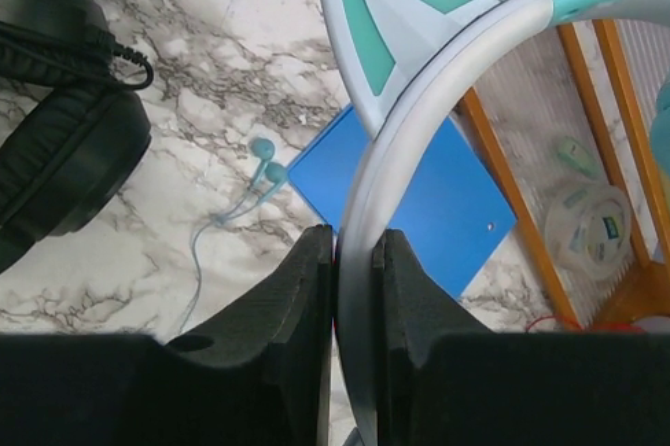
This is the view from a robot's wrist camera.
Sliding the cat ear away from the black headphones located at (13,21)? Push it right or left, as the camera sees it?
(A) left (B) right
(B)

If a bug swapped left and right in a detector, which object would it wrongly call the left one, the cat ear or the black headphones located at (13,21)?
(A) the cat ear (B) the black headphones
(A)

Suppose we store range-from-camera for the black headphones located at (13,21) and the cat ear. Which gets the maximum of the two ranges, the cat ear or the black headphones located at (13,21)?
(A) the cat ear (B) the black headphones
(B)

If the two objects were slid sideways until they lined up along the camera's line of sight, which would block the other from view, the black headphones located at (13,21) or the cat ear?
(A) the cat ear (B) the black headphones
(A)

